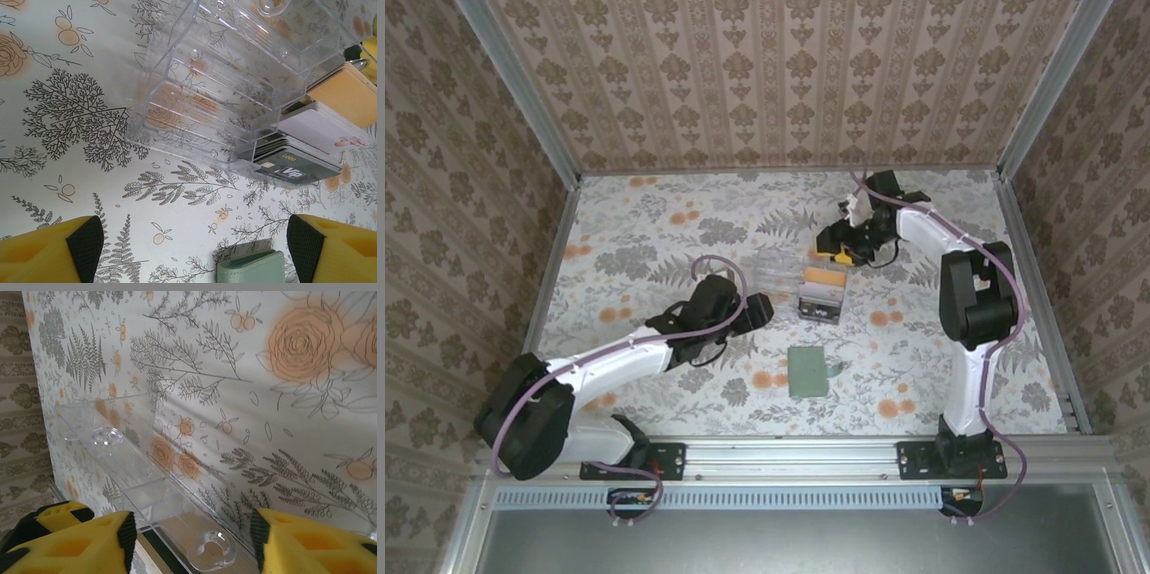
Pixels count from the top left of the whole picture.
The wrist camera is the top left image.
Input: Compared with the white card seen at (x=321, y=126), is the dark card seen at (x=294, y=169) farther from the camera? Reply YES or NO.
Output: YES.
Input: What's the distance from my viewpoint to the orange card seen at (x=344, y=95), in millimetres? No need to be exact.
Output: 174 mm from the camera.
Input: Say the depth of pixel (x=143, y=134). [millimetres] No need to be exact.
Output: 176 mm, roughly.
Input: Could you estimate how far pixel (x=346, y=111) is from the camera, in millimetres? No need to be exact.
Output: The depth is 187 mm.
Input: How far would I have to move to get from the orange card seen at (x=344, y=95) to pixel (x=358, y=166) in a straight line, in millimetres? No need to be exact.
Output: About 246 mm apart.
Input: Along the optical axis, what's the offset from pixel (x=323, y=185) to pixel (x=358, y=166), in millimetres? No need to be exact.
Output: 59 mm behind.
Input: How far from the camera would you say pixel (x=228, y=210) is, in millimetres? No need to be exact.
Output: 210 mm or so.
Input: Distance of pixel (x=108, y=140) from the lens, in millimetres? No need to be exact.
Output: Somewhere near 161 mm.
